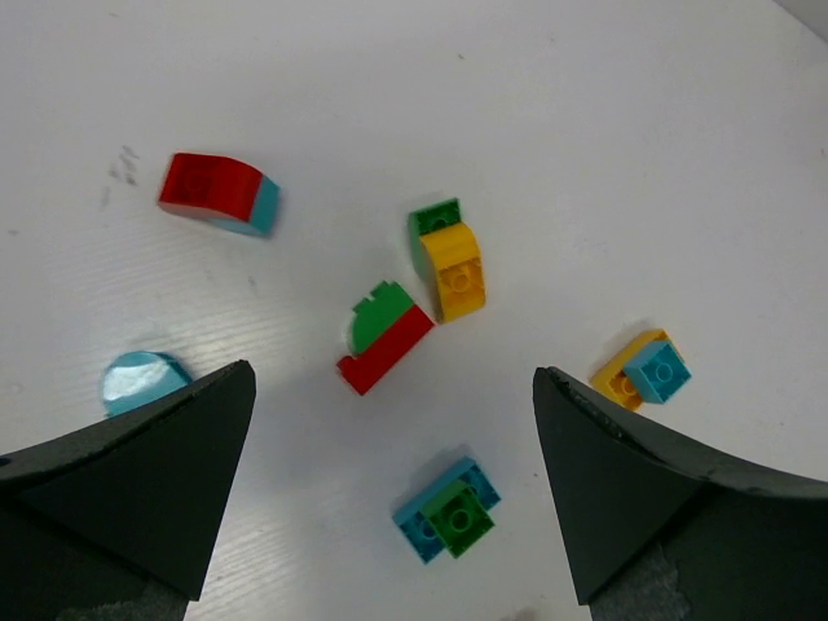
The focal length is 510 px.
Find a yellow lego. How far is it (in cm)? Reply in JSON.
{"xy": [453, 251], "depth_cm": 31.2}
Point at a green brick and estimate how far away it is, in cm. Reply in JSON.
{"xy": [456, 514], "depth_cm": 30.3}
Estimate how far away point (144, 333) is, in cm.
30.3
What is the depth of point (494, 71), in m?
0.379
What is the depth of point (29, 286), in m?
0.290
